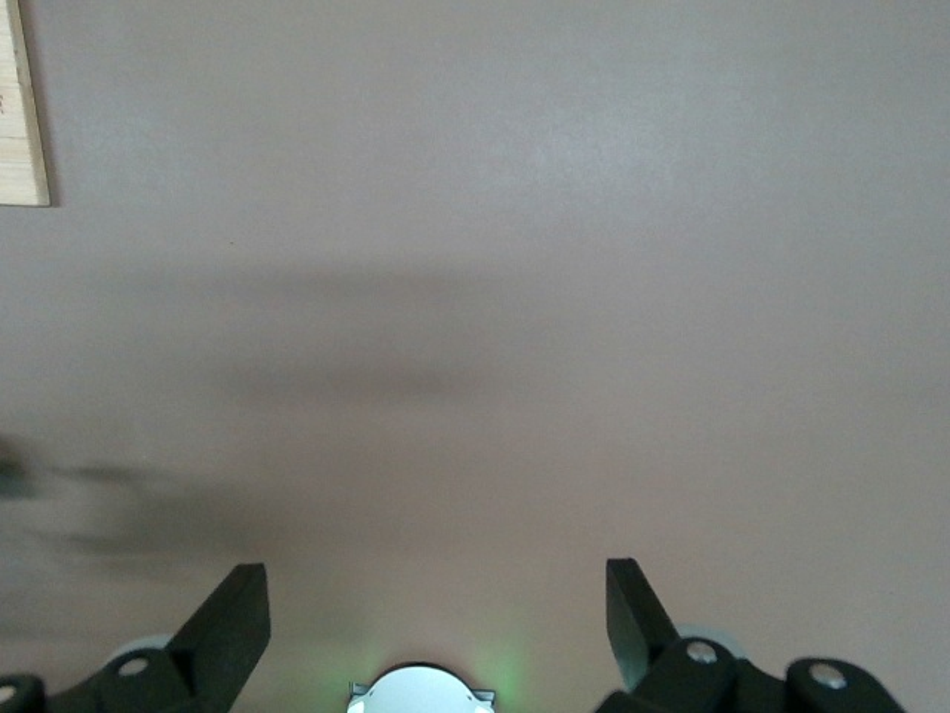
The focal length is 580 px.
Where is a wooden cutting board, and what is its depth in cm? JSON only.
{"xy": [31, 181], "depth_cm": 56.1}
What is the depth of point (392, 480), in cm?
65.1
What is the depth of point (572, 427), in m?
0.628
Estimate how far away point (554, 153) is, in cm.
55.4
